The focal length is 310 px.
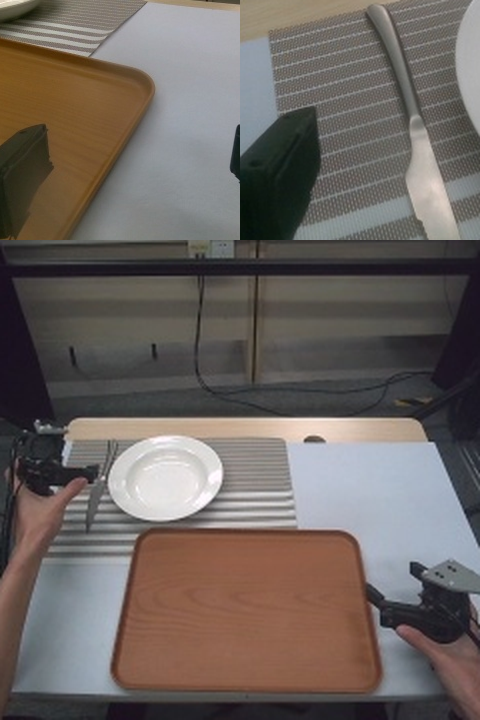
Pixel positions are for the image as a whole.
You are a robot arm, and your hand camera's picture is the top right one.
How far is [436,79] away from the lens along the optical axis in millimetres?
207

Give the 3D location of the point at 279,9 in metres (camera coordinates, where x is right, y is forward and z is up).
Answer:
(-0.073, 0.287, 0.101)

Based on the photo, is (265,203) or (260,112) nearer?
(265,203)

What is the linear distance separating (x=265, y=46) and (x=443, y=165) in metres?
0.157

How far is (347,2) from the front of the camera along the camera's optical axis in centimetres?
28.0

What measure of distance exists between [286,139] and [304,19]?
218 millimetres

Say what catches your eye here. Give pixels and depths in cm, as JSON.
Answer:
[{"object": "silver table knife", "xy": [422, 156], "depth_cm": 18.1}]

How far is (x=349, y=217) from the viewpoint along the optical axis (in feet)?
0.569

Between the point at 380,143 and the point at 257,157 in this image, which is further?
the point at 380,143

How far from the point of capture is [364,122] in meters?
0.199

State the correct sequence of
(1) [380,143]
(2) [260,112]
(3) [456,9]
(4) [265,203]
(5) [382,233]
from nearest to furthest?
(4) [265,203] → (5) [382,233] → (1) [380,143] → (2) [260,112] → (3) [456,9]

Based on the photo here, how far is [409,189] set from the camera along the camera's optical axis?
0.572ft

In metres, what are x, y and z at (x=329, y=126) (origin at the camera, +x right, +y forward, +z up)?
(-0.019, 0.201, -0.004)

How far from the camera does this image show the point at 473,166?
0.176 metres

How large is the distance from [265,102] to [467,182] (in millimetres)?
141

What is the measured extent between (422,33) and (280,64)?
0.106 metres

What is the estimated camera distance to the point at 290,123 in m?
0.093

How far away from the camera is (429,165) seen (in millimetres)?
179
